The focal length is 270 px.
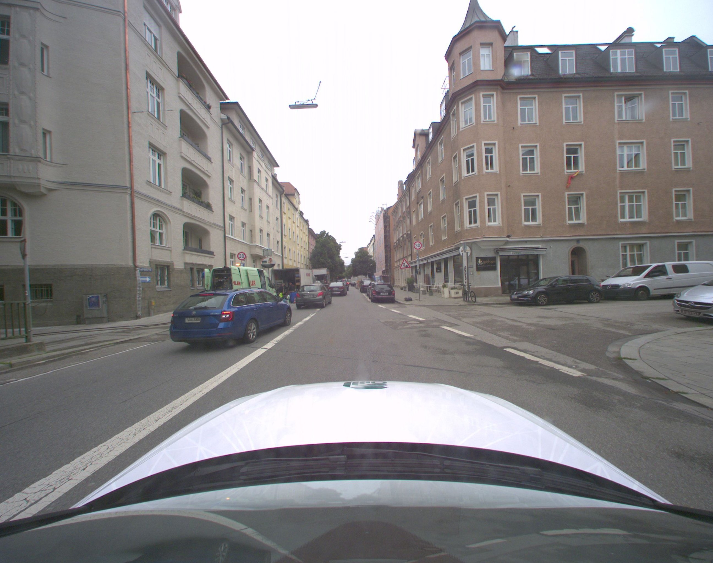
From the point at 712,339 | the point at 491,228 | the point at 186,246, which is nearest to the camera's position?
the point at 712,339

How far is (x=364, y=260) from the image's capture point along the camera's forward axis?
7964cm

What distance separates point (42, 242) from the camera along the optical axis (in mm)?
12472

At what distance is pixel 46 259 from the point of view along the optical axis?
1249 centimetres

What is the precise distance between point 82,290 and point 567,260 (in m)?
27.9

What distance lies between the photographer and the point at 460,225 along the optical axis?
18.6 metres

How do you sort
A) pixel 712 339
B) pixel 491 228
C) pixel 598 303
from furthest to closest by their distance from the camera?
pixel 491 228, pixel 598 303, pixel 712 339

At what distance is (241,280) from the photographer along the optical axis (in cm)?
1354

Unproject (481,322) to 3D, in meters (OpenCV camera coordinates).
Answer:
(4.14, 1.43, 9.17)

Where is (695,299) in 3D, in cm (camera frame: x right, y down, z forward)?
(969, 56, 773)

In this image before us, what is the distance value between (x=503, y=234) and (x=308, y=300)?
1318 centimetres

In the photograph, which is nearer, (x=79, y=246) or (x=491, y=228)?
(x=79, y=246)

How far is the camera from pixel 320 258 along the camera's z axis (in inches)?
2483

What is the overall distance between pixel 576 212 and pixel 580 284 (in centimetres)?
851

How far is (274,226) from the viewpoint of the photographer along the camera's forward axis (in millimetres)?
39153

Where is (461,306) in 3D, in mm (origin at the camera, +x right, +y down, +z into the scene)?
(5403, 1417, 14397)

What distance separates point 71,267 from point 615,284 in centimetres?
2714

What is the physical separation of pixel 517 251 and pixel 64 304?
82.2 ft

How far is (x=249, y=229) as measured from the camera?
29655mm

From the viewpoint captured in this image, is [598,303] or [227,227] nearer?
[598,303]

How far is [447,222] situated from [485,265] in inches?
237

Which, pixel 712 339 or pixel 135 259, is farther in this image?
pixel 135 259

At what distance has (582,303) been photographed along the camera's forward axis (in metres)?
13.3
